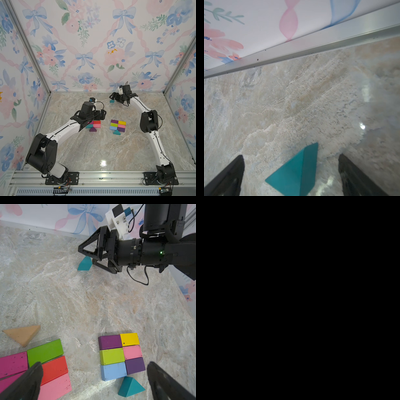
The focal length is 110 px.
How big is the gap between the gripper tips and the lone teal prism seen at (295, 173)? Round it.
Approx. 1 cm.

